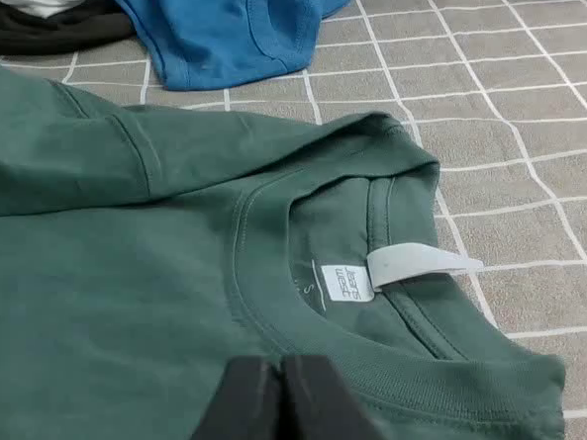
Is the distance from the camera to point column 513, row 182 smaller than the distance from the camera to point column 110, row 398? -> no
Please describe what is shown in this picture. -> A dark green garment with a white tag inside its neckline lies on a grey fabric surface patterned with white grid lines, with blue, black and white fabric items behind it and a dark, blurred gripper at the bottom edge.
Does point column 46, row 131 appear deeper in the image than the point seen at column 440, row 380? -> yes
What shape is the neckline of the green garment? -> The neckline is curved.
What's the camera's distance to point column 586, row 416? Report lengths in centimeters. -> Somewhere near 31.5 cm.
